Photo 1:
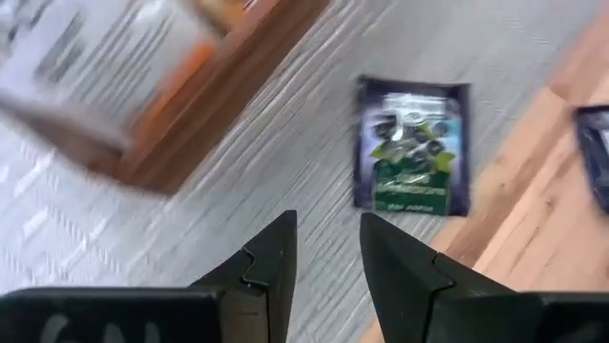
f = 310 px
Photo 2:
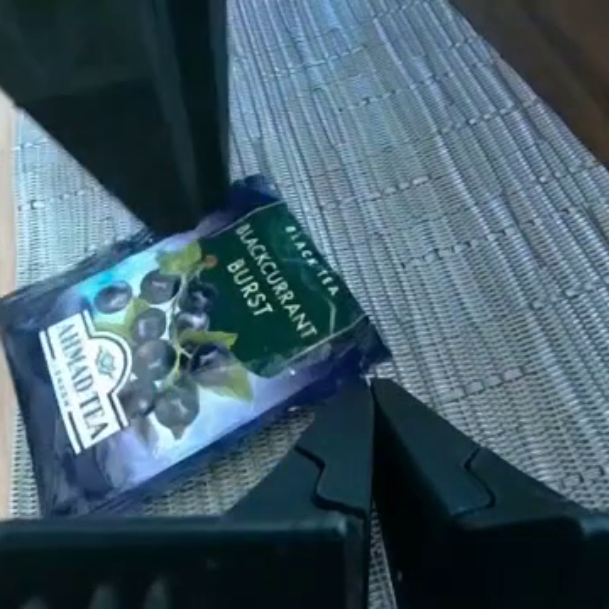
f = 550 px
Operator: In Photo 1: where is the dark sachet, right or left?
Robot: right
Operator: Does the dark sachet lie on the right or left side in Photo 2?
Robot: left
